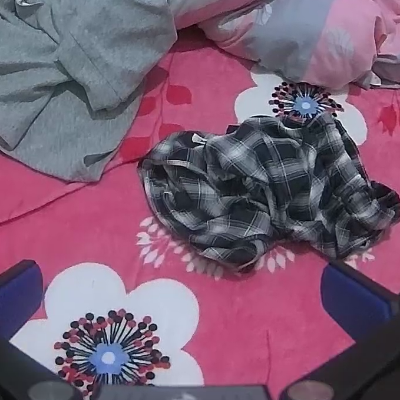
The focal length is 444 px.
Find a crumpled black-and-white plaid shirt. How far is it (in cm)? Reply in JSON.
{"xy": [273, 190], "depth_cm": 58.0}
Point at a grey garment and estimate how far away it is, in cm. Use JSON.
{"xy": [55, 54], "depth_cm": 68.3}
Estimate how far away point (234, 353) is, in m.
0.519
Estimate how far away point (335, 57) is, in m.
0.735
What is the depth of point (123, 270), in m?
0.580
